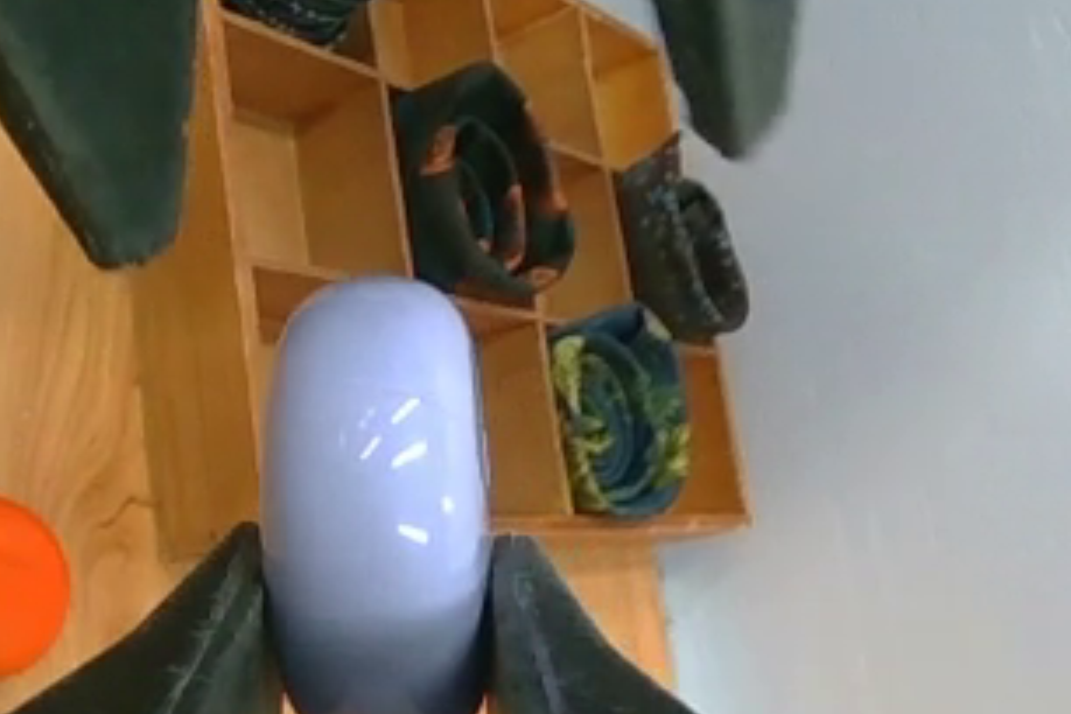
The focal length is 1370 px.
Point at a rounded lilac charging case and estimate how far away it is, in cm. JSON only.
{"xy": [372, 474], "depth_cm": 12.2}
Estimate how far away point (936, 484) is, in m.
0.639
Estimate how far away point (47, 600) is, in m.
0.367
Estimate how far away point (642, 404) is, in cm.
60.4
